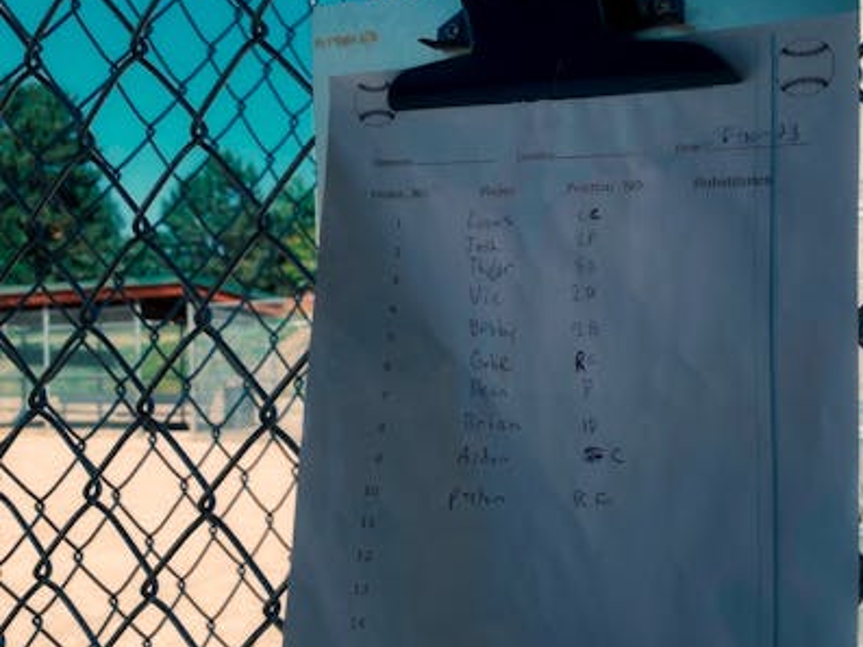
- est. distance the clipboard clip handle @ (555, 29) to the clipboard @ (590, 391) (centimetres): 14
- distance the spot at (674, 20) to the spot at (418, 361) (centimetres): 16
- the clipboard clip handle depth value (centimetres): 54
- the clipboard depth (from camera) (centimetres): 53
